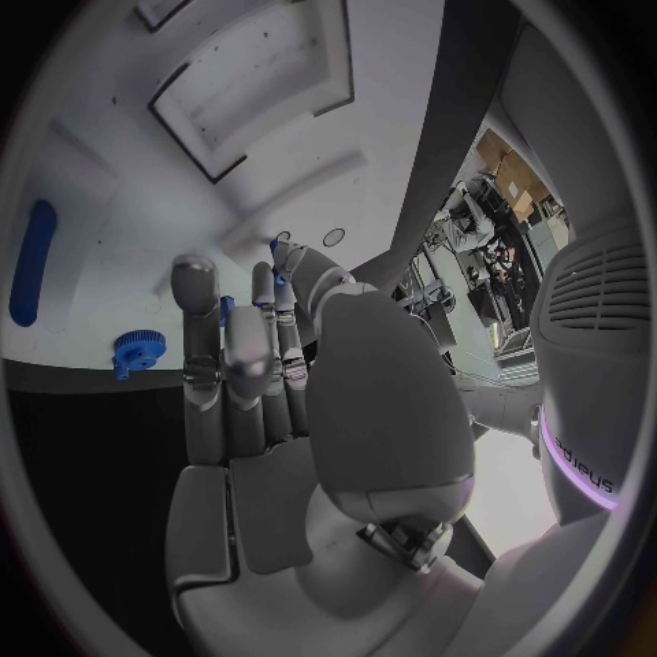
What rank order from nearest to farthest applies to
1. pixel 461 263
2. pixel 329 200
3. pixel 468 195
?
pixel 329 200
pixel 468 195
pixel 461 263

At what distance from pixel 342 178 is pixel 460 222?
311.7 centimetres

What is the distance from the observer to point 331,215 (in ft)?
0.457

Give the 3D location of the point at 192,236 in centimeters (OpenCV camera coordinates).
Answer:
(-8.5, -4.7, 9.5)

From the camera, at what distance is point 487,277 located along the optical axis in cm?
213.2

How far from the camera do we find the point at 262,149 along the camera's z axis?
0.246 ft

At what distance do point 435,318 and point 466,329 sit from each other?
1987 mm

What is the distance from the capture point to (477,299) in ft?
7.808

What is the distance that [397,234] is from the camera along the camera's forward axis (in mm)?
233

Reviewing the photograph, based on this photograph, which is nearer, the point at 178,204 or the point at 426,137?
the point at 178,204

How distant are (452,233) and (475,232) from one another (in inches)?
13.30

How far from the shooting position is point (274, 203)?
10.6 centimetres

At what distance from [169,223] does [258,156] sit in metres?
0.060

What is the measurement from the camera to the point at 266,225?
0.380 ft

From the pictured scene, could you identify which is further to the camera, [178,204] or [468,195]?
[468,195]

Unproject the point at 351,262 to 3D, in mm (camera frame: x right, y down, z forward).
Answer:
(36, -69, 234)

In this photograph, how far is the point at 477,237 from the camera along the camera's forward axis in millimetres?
1830

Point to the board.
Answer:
[110,179]
